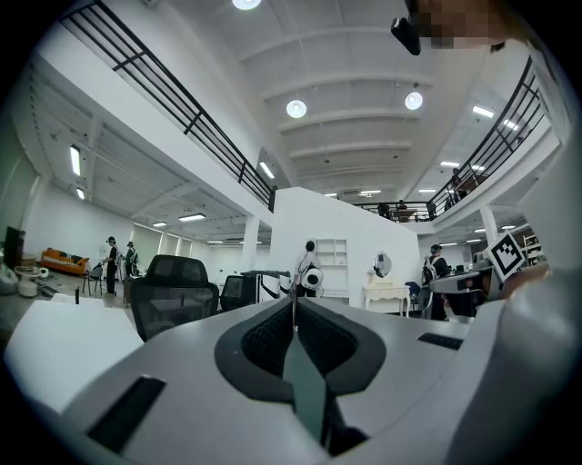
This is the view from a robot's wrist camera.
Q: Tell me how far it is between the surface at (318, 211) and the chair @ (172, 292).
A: roughly 342.5 centimetres
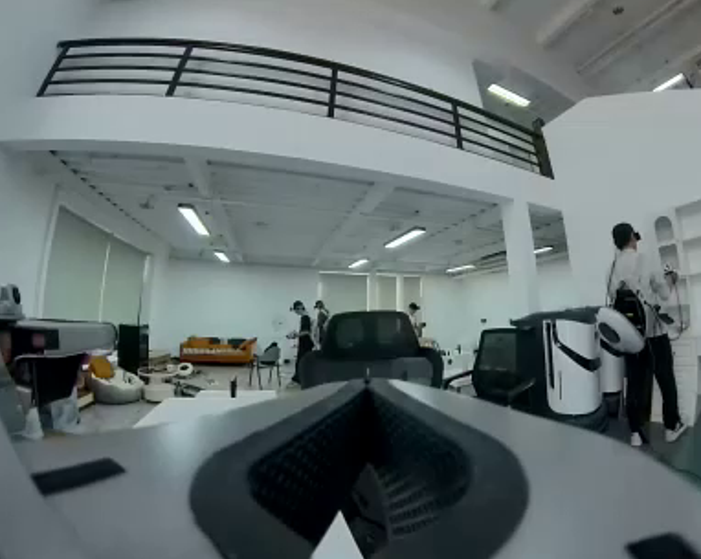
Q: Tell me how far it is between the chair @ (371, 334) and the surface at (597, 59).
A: roughly 709.1 centimetres
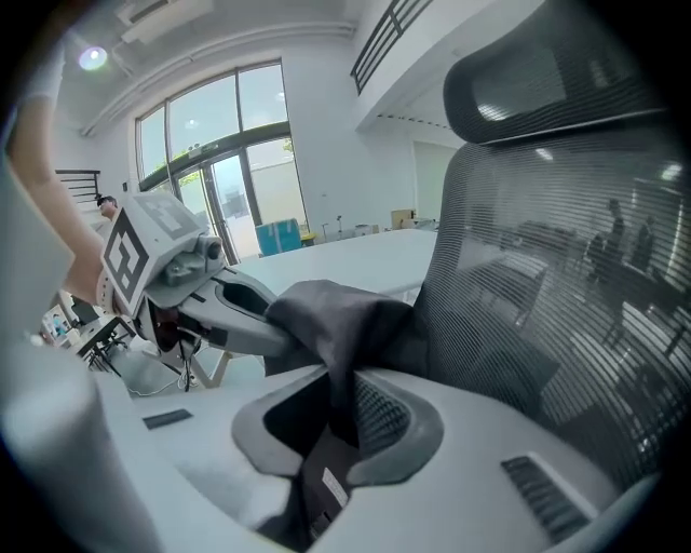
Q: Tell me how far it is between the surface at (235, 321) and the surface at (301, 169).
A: roughly 318.0 centimetres
